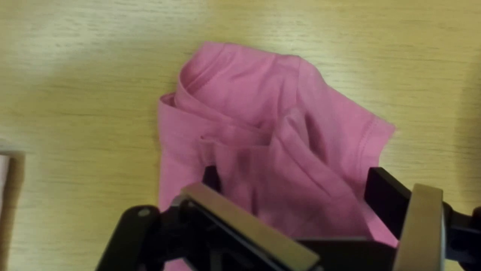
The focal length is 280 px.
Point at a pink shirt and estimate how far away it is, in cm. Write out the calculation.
Pixel: (256, 119)
Edge pixels: (158, 120), (378, 162)
Size in the image = sqrt((378 - 158)**2 + (162 - 120)**2) = 224 px
True size ~ 14.8 cm
Distance = focal length * true size / size in the image = 280 * 14.8 / 224 = 18.5 cm
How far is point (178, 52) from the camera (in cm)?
19.0
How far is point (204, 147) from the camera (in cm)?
16.8
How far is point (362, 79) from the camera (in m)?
0.200
